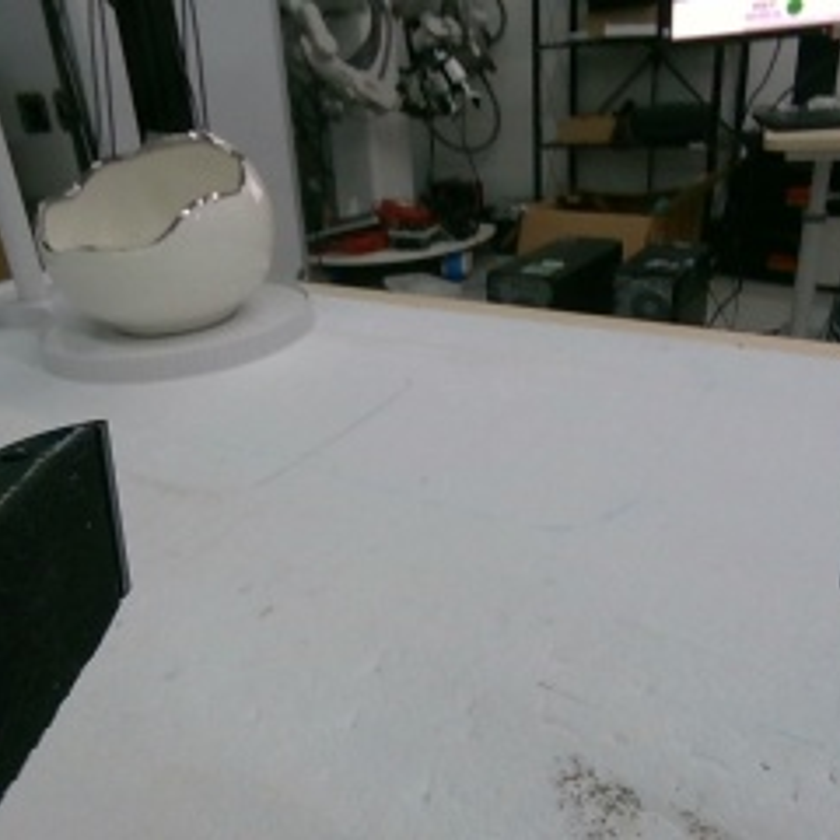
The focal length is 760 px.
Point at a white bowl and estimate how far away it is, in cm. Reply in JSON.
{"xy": [148, 278], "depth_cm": 40.5}
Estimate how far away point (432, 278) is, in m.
2.959
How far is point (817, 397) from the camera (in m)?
0.329
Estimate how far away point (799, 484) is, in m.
0.267
